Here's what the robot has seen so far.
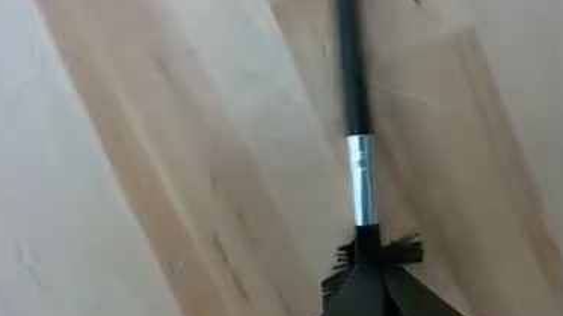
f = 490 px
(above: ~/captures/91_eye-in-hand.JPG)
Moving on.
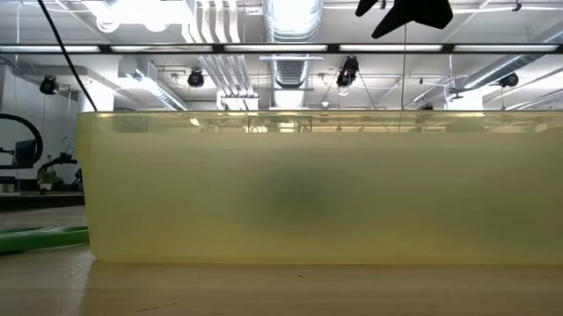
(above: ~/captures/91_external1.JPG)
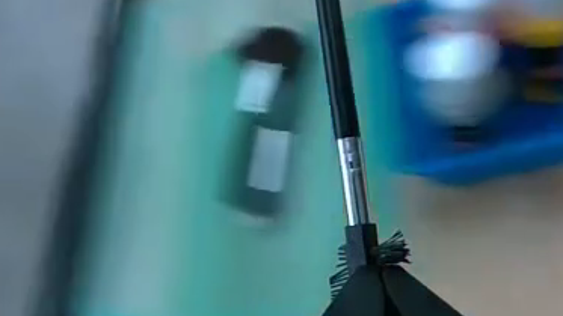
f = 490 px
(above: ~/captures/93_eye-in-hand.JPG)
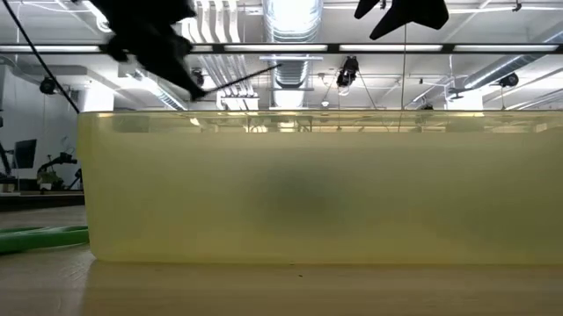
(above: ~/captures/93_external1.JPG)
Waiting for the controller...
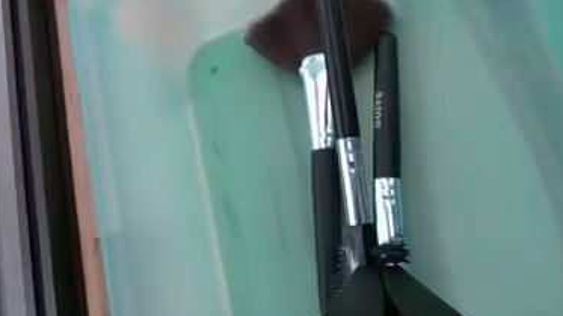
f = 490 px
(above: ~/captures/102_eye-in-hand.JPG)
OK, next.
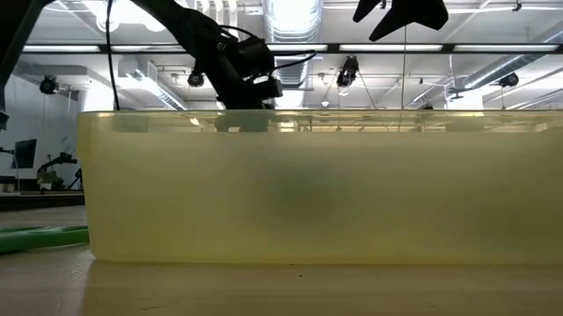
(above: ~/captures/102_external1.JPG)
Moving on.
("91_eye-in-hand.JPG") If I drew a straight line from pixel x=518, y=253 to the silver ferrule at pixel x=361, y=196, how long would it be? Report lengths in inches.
1.7
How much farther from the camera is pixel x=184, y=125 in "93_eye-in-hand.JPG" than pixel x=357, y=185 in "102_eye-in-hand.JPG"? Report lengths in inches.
12.3
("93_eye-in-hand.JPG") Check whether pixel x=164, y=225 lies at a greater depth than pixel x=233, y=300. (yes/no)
Yes
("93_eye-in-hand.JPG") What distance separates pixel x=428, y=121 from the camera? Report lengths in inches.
11.5
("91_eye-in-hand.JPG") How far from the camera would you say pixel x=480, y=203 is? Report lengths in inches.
4.6
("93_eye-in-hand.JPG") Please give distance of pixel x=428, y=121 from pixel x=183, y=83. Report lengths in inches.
9.1
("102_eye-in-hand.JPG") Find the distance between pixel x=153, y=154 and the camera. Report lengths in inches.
10.4
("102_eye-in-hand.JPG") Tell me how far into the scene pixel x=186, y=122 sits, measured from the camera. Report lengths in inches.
10.3
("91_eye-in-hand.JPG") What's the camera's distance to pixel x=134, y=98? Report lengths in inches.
4.5
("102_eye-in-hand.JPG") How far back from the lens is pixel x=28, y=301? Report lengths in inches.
9.9
